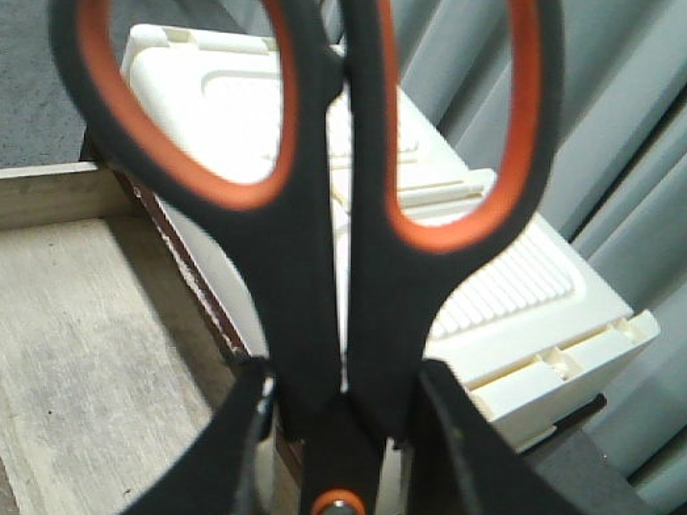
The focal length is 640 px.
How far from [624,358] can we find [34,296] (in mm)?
397

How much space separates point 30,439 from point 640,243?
54.2cm

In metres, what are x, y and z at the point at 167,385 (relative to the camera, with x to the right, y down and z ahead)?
(-0.119, 0.086, 0.437)

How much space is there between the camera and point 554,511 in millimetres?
72

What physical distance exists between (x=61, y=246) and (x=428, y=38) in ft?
1.68

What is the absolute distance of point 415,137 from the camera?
1.652 feet

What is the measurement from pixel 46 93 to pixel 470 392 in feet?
2.13

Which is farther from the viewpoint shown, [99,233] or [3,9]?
[3,9]

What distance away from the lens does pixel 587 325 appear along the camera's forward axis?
416 millimetres

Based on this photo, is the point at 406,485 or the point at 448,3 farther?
the point at 448,3

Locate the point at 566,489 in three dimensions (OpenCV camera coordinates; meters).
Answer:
(0.224, 0.232, 0.661)

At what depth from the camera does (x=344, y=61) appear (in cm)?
10.0

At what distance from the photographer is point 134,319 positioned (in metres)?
0.46

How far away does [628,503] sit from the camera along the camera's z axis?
68.2 cm

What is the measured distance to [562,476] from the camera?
0.67m

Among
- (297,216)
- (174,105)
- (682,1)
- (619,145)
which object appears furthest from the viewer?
(619,145)

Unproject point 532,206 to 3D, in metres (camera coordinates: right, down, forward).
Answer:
(0.031, -0.008, 0.106)

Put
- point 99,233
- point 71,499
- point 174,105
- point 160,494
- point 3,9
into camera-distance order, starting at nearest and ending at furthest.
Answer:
1. point 160,494
2. point 71,499
3. point 174,105
4. point 99,233
5. point 3,9

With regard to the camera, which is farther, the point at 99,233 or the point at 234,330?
the point at 99,233

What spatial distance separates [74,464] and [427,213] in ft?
0.89

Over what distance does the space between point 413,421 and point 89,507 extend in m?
0.33

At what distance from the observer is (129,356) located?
441mm

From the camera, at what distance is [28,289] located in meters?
0.45
